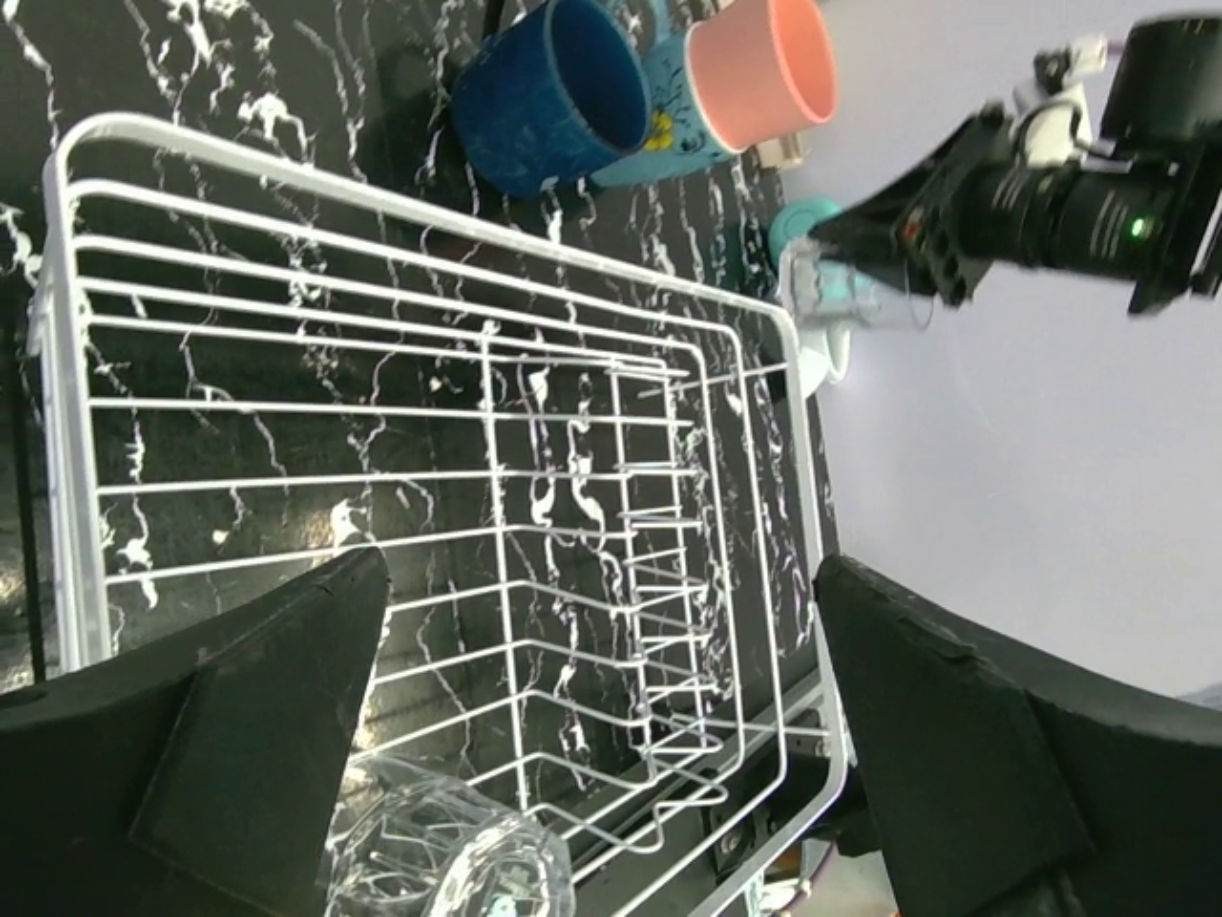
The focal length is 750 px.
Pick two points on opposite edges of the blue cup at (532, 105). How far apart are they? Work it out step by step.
Real size ≈ 11.3 cm
Edge pixels: (461, 141), (634, 54)
Size in pixels = √((634 − 461)² + (141 − 54)²) = 194 px
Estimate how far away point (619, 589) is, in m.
0.496
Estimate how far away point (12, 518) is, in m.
0.249
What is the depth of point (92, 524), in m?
0.166
